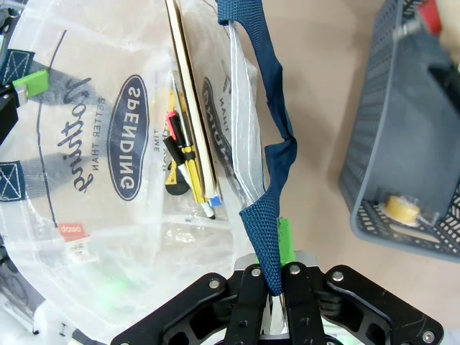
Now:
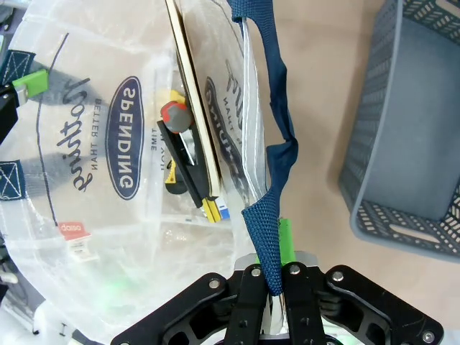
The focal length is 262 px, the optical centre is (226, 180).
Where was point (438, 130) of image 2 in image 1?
[437, 130]
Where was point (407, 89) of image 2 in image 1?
[407, 89]
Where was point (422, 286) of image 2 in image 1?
[422, 286]
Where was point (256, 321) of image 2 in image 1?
on the gripper
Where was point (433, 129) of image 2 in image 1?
[433, 129]
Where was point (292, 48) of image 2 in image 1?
[293, 48]
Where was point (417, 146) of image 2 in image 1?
[417, 146]
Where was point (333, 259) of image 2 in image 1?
[333, 259]
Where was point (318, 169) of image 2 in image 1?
[318, 169]
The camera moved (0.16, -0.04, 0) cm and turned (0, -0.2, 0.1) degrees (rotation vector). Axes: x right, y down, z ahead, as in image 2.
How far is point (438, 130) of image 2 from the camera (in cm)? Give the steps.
In image 1: (437, 130)
Lens distortion: too large to triangulate
Depth by eye ≈ 28.2 cm
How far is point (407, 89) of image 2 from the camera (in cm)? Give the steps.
In image 1: (407, 89)
Lens distortion: too large to triangulate
Depth by eye ≈ 28.6 cm
